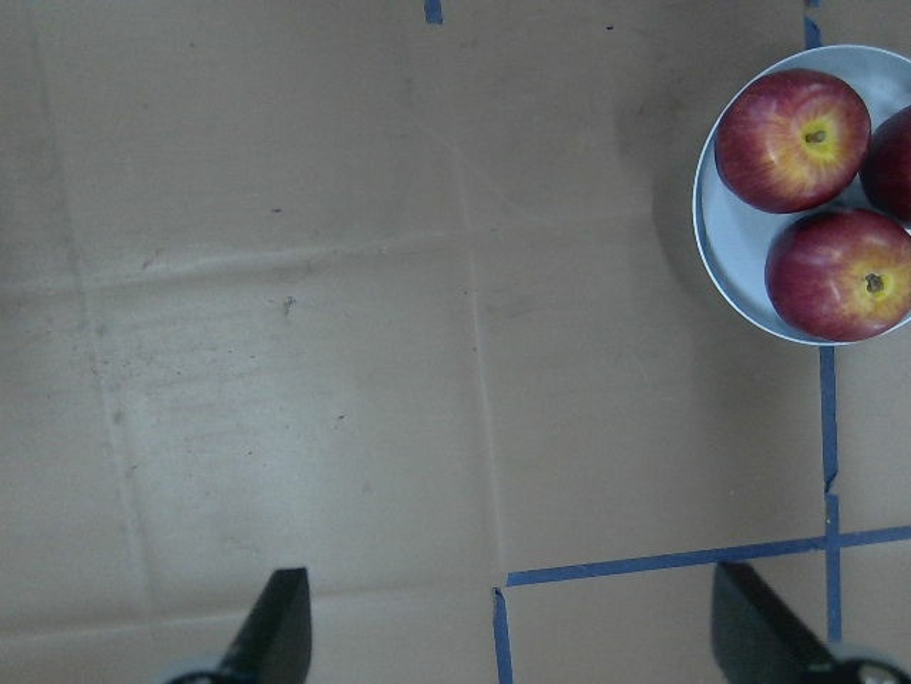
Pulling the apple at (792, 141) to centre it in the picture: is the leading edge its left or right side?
left

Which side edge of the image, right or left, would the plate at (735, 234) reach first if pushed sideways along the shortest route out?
right

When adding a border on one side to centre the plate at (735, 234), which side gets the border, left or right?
right

